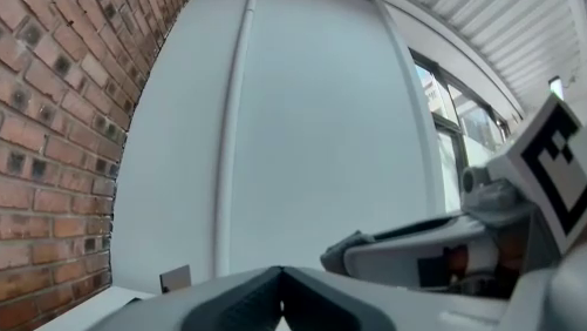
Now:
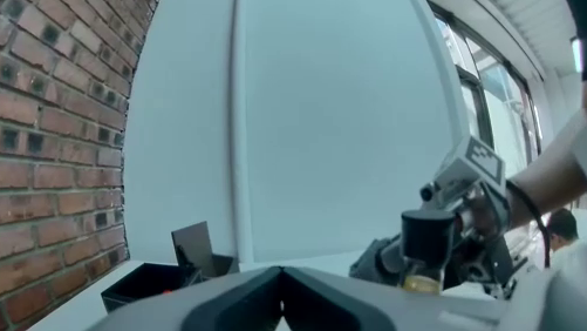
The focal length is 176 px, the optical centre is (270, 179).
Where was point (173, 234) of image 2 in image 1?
[161, 276]
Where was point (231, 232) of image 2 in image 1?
[210, 273]
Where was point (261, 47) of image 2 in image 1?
[254, 101]
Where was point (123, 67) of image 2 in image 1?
[126, 101]
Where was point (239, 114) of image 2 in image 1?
[228, 163]
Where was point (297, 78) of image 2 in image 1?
[283, 133]
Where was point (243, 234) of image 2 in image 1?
[221, 274]
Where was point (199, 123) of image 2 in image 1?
[191, 167]
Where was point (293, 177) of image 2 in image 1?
[272, 225]
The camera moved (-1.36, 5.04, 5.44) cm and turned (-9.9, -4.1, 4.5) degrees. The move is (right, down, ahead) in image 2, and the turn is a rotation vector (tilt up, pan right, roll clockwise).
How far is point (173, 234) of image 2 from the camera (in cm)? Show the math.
In image 1: (161, 276)
Lens distortion: too large to triangulate
Depth by eye ≈ 21.8 cm
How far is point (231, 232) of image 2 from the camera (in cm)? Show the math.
In image 1: (210, 273)
Lens distortion: too large to triangulate
Depth by eye ≈ 47.6 cm
